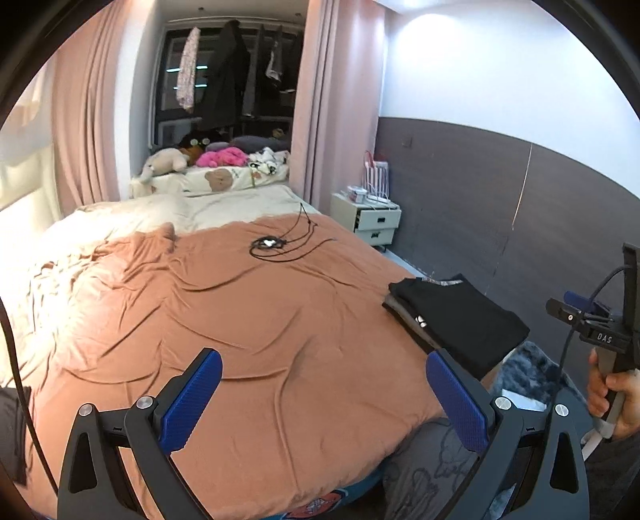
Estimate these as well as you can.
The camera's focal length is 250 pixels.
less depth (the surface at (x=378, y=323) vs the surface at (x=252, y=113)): The surface at (x=378, y=323).
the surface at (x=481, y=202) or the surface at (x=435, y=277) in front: The surface at (x=481, y=202).
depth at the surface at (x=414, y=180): 1604 millimeters.
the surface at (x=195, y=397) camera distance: 85 millimeters.
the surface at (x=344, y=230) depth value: 1108 millimeters.
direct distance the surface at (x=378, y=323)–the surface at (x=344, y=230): 585 millimeters.
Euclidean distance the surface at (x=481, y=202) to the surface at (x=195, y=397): 1577 millimeters.
